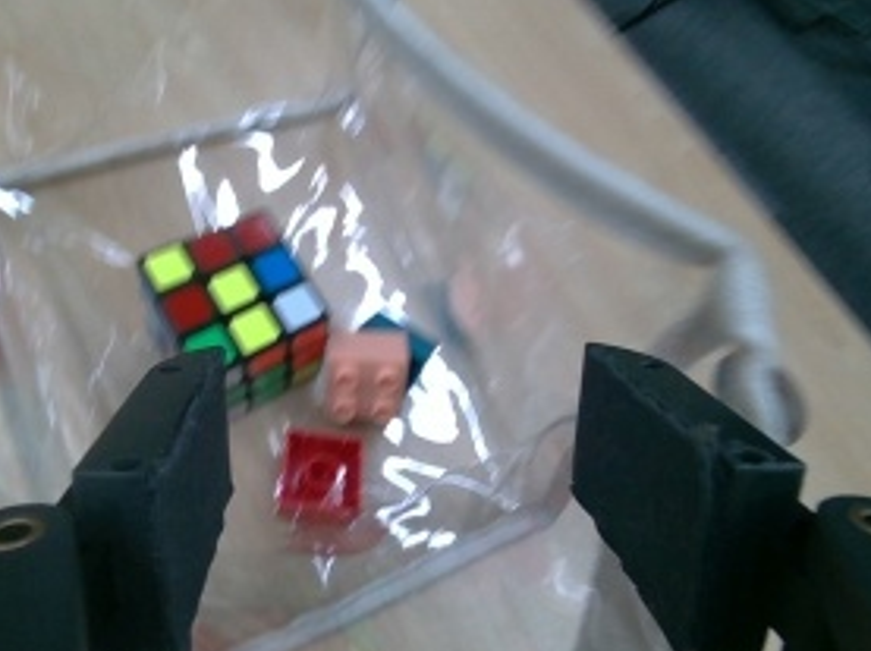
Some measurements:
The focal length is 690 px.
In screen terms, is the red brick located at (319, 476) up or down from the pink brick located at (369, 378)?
down
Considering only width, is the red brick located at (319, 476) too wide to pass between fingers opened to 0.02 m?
yes
